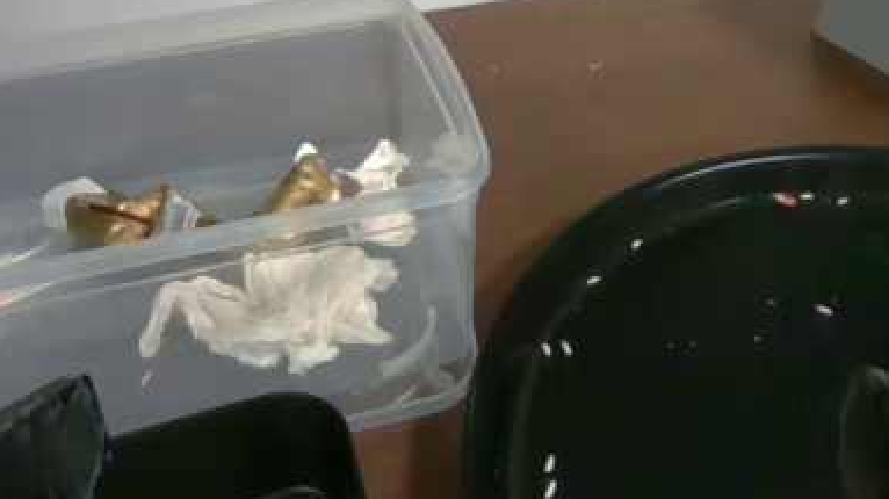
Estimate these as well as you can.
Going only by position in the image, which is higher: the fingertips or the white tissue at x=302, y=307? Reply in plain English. The white tissue at x=302, y=307 is higher in the image.
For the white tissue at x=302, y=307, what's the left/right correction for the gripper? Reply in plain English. The off-center distance of the white tissue at x=302, y=307 from the gripper centerline is 62 mm left.
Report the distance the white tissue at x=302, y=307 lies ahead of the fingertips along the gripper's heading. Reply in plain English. Looking down the gripper's axis, the fingertips are behind the white tissue at x=302, y=307 by 147 mm.
